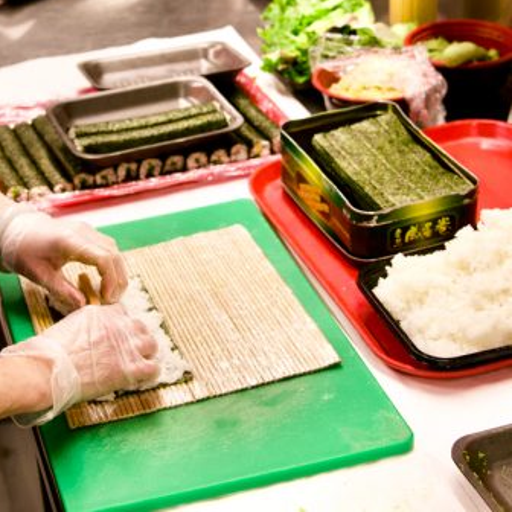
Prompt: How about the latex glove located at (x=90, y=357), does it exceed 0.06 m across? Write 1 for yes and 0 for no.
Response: 1

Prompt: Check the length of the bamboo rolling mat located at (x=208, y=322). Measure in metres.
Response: It's about 0.274 m long.

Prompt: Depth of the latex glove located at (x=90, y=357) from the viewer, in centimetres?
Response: 144.6 cm.

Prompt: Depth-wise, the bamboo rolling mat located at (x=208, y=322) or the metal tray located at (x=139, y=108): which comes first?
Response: The bamboo rolling mat is nearer.

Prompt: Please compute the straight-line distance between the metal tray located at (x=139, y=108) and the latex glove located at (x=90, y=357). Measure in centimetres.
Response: Roughly 58.2 cm in a straight line.

